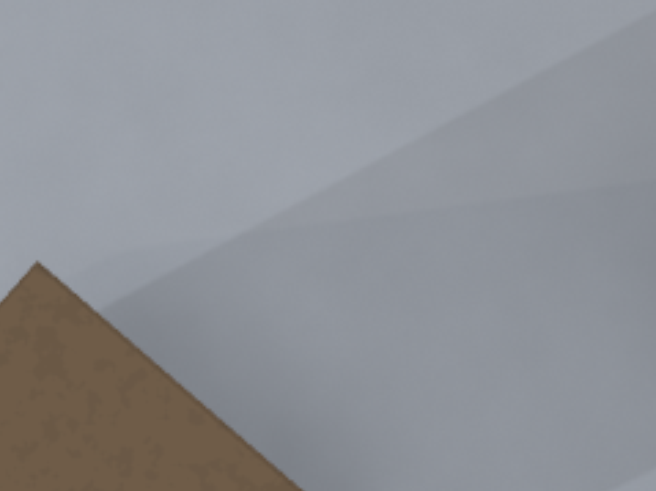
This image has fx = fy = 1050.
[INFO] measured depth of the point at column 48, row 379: 16.2 cm
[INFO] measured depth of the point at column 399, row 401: 25.0 cm
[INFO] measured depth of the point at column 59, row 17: 25.7 cm
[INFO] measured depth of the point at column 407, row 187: 25.9 cm
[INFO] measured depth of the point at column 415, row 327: 25.3 cm
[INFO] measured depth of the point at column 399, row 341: 25.2 cm
